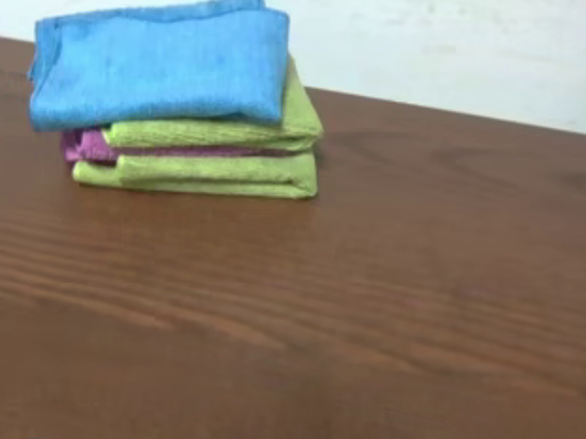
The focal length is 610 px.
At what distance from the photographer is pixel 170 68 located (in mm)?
420

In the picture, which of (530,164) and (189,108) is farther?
(530,164)

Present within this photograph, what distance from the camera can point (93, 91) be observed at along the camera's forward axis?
40.8 centimetres

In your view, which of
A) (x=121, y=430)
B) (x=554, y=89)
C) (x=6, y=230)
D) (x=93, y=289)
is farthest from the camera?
(x=554, y=89)

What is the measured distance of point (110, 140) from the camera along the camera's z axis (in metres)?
0.40

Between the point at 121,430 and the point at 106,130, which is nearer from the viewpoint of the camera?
the point at 121,430

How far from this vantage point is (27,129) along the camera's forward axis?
501 millimetres

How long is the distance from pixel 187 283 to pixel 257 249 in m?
0.05

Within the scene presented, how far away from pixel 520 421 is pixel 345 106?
369 mm

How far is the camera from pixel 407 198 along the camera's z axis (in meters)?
0.46

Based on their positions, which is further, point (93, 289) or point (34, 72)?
point (34, 72)

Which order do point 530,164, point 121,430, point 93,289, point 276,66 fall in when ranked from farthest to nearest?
1. point 530,164
2. point 276,66
3. point 93,289
4. point 121,430

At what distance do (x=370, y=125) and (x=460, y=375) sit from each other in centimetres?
30.0

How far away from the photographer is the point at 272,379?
0.31 meters

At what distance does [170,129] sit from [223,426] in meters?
0.21

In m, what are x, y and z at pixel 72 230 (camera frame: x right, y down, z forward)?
(-0.139, 0.008, 0.399)

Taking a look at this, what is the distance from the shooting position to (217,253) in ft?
1.28

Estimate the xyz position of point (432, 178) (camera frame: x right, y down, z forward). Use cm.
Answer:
(11.4, -3.3, 49.5)

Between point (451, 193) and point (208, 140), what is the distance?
0.19 metres

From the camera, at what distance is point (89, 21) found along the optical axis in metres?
0.46

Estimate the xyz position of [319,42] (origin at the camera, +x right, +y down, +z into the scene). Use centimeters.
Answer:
(2.8, -17.5, 62.2)

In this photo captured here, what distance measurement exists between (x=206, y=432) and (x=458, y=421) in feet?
0.40

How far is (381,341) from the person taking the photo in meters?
0.34
